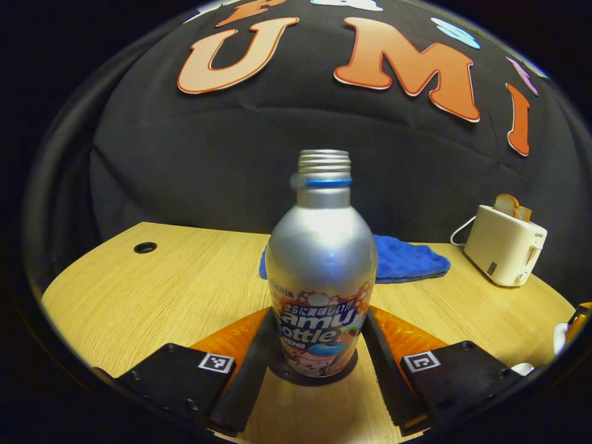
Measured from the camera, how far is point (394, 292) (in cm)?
26.1

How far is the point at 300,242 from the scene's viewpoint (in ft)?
0.295

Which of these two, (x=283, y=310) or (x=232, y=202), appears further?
(x=232, y=202)

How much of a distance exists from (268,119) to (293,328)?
0.396 m

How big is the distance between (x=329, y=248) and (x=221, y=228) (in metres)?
0.438

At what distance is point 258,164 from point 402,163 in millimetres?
310

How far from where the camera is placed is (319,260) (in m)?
0.085

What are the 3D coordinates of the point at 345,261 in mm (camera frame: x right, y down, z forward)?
(22, 21, 86)

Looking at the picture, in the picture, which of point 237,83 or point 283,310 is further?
point 237,83

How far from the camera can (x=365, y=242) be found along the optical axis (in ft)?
0.307

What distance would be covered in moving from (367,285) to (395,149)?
1.233 feet

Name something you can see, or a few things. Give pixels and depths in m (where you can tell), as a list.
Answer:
- water bottle [321,271]
- coaster [350,369]: 0.129 m

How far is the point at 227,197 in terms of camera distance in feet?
1.416

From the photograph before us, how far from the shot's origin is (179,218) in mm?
464

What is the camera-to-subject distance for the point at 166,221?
471 millimetres

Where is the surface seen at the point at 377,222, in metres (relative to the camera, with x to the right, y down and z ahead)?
(0.193, 0.002, 0.438)

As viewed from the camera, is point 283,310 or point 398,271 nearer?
point 283,310

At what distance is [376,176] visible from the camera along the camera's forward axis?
38.4 cm
